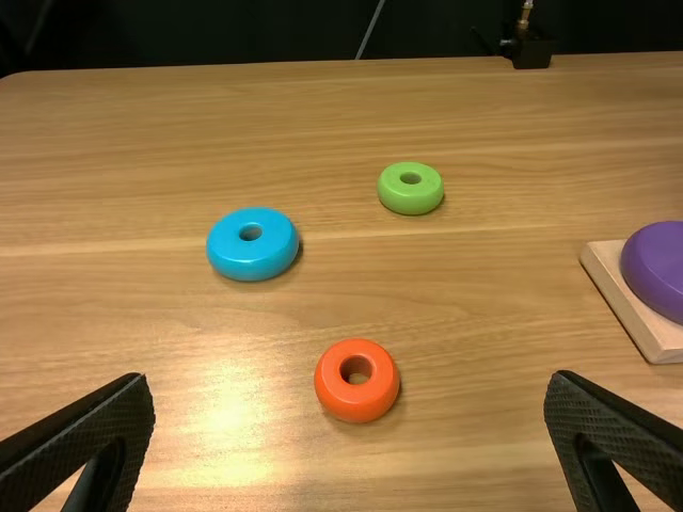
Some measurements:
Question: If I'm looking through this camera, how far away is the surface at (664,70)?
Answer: 527 mm

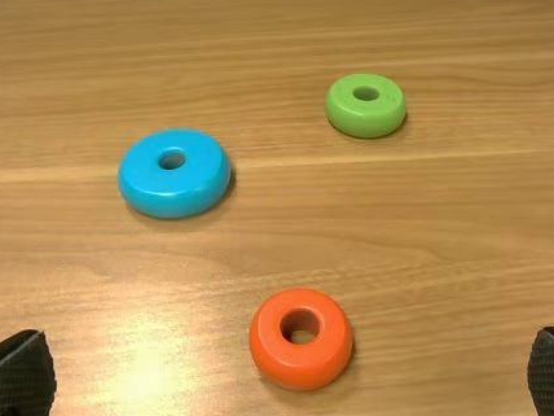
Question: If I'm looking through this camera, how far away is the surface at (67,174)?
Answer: 309 mm

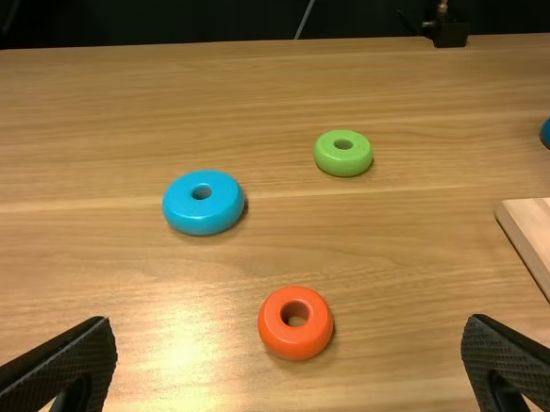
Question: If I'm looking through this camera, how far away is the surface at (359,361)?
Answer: 207 mm

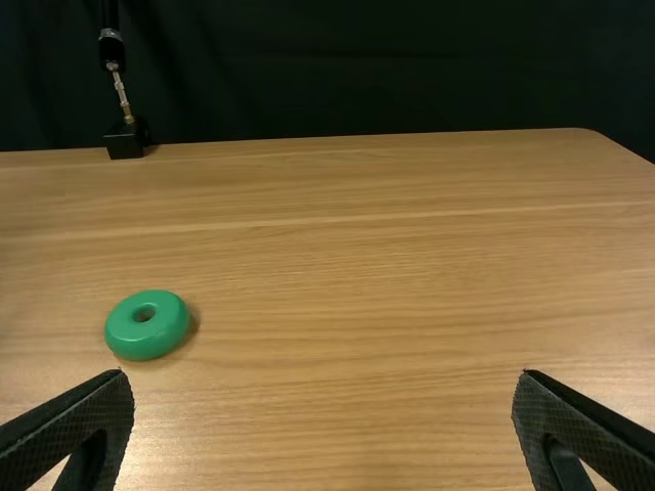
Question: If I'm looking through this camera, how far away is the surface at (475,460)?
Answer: 219 mm

